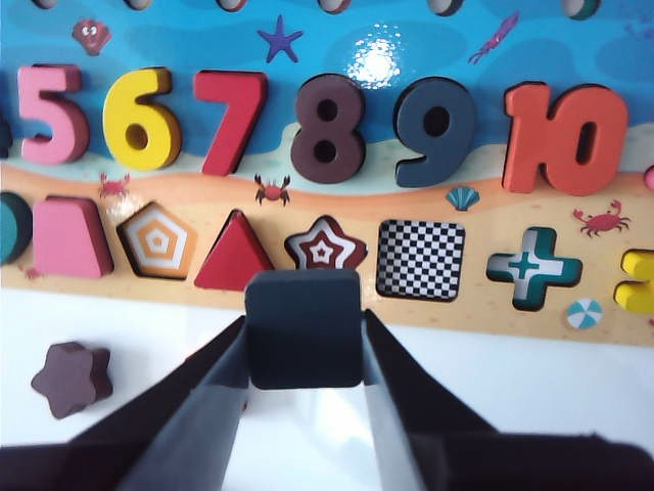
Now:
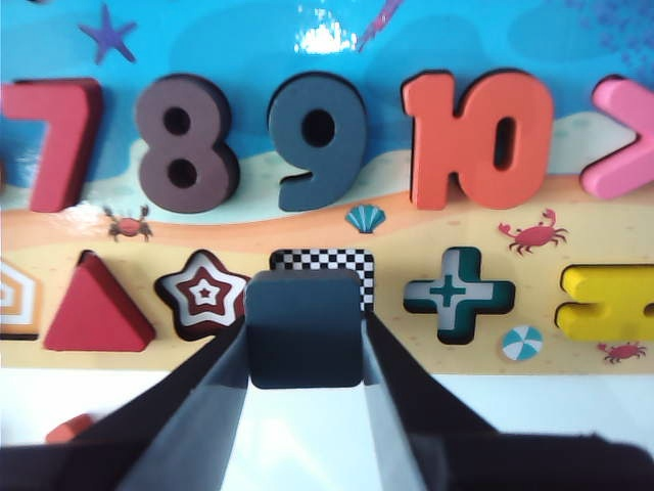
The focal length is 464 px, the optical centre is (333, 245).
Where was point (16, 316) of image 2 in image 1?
[168, 261]
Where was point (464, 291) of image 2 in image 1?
[537, 266]
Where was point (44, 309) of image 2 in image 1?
[194, 256]
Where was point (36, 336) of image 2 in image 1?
[183, 278]
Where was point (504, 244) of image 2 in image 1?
[576, 228]
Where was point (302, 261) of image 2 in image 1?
[404, 231]
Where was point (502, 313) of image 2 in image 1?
[569, 286]
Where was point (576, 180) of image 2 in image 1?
[641, 178]
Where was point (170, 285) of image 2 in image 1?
[295, 244]
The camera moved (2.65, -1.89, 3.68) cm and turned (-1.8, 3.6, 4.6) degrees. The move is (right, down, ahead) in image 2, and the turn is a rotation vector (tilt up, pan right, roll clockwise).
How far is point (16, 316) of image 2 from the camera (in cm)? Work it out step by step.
In image 1: (168, 261)
Lens distortion: small
Corrected for the turn = (168, 261) rotated by (1.8, -3.6, -4.6) degrees = (136, 261)
Parallax in x = 136 - 16 = 120 px
Pixels from centre = 136 - 333 = -197 px
Depth = (focal length * move right - pixels from centre * move ahead) / parallax = (464 * 2.65 - (-197) * 3.68) / 120 = (1229.6 - (-724.96)) / 120 = 1954.56 / 120 = 16.3 cm
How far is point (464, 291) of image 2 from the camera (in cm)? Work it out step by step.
In image 1: (537, 266)
Lens distortion: small
Corrected for the turn = (537, 266) rotated by (1.8, -3.6, -4.6) degrees = (503, 236)
Parallax in y = 236 - 291 = -55 px
Pixels from centre = 236 - 245 = -9 px
Depth = (focal length * move down - pixels from centre * move ahead) / parallax = (464 * (-1.89) - (-9) * 3.68) / (-55) = (-876.96 - (-33.12)) / (-55) = -843.84 / (-55) = 15.3 cm
